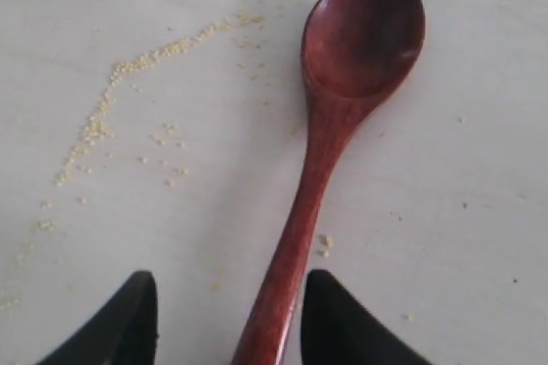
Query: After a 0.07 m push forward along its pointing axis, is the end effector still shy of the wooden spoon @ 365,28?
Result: yep
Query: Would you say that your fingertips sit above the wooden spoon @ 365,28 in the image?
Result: nope
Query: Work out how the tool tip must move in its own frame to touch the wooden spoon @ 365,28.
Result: 5.0 cm right, 5.7 cm up and 9.0 cm forward
